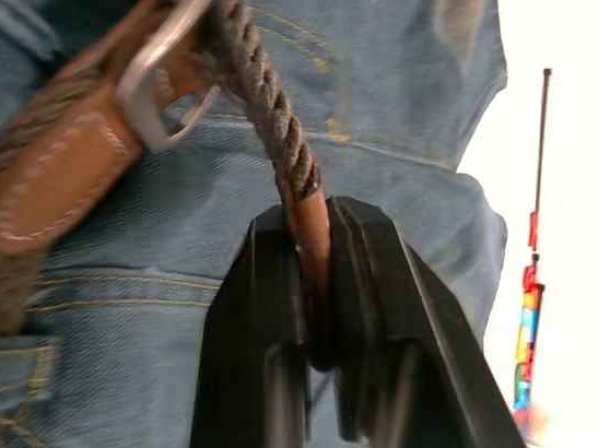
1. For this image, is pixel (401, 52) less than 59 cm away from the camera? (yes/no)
yes
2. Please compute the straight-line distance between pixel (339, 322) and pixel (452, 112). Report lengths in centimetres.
I'd say 27.4 cm.
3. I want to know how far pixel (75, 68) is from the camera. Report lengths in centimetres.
Maybe 8.0 cm.
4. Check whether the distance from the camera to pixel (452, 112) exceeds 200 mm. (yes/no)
yes
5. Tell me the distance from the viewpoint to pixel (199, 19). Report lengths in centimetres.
The depth is 7.2 cm.
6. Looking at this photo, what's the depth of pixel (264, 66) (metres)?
0.072 m from the camera.
